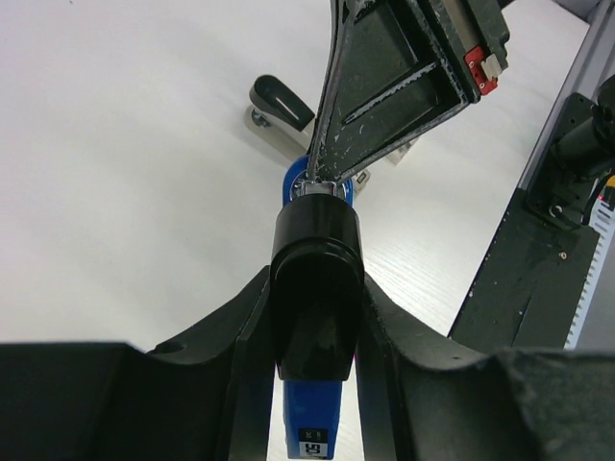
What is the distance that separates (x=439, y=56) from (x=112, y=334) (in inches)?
13.02

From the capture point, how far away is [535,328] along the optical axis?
1.295ft

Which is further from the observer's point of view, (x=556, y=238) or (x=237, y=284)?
(x=556, y=238)

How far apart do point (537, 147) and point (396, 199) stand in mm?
210

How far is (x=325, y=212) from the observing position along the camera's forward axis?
10.9 cm

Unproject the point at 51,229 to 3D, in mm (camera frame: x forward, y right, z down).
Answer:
(343, -241, -2)

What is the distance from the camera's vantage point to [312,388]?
0.142m

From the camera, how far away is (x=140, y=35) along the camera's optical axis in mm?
417

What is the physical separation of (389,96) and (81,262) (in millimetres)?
311

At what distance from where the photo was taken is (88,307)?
0.331 meters

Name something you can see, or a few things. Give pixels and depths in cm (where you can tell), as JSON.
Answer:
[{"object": "illegible label", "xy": [312, 448]}, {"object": "blue stapler", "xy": [309, 404], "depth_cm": 14.8}]

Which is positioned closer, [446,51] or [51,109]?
[446,51]

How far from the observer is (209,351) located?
7.1 centimetres

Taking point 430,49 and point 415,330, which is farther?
point 430,49

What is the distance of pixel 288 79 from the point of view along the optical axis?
1.424 ft

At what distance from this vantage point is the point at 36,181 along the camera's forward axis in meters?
0.353

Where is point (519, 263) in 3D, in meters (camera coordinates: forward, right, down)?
(0.416, 0.231, 0.036)

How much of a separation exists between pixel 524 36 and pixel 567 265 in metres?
0.330
